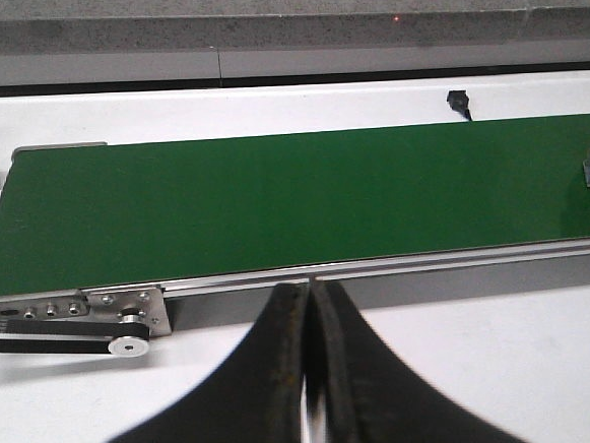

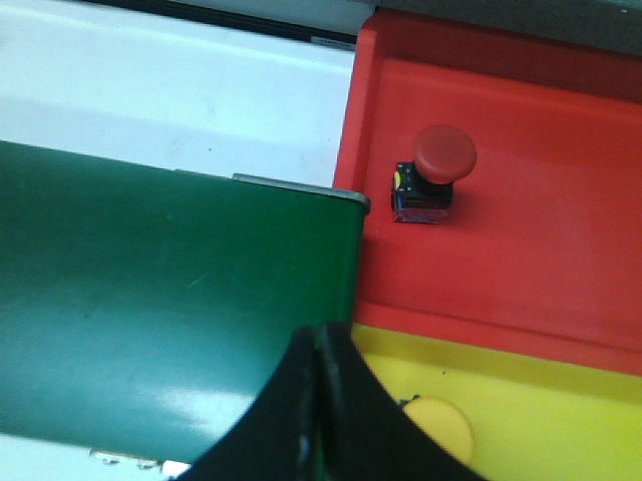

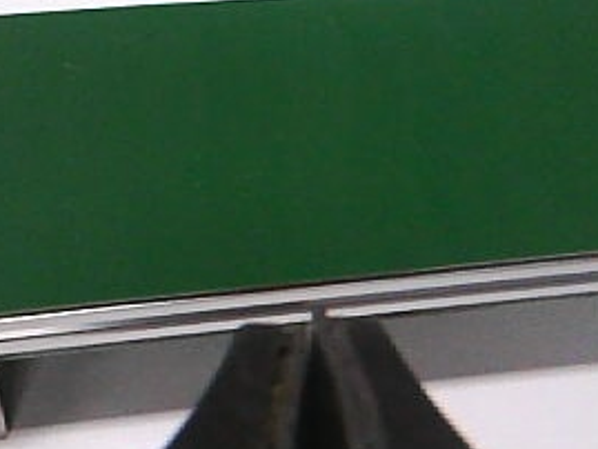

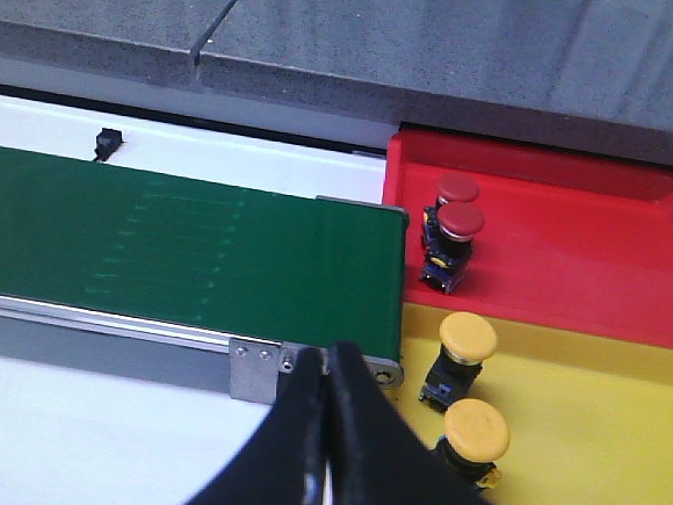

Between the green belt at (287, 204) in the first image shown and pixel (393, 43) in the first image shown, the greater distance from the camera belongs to pixel (393, 43) in the first image shown.
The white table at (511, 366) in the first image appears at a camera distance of 39.0 cm.
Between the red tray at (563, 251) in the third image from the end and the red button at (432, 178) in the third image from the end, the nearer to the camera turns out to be the red button.
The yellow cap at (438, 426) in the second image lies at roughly 23.1 cm from the camera.
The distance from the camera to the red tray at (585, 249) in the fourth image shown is 56.9 cm.
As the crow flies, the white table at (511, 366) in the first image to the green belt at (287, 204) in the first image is 21.5 cm.
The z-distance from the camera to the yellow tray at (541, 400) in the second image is 31.2 cm.
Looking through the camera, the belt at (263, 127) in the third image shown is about 41.1 cm away.
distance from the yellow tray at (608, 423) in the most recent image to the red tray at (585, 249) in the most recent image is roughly 19.3 cm
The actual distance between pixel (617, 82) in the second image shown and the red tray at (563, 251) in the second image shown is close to 15.1 cm.
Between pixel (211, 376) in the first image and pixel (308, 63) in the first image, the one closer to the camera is pixel (211, 376) in the first image.
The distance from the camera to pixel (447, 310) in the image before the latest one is 39.1 cm.
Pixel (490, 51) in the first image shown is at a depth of 62.9 cm.
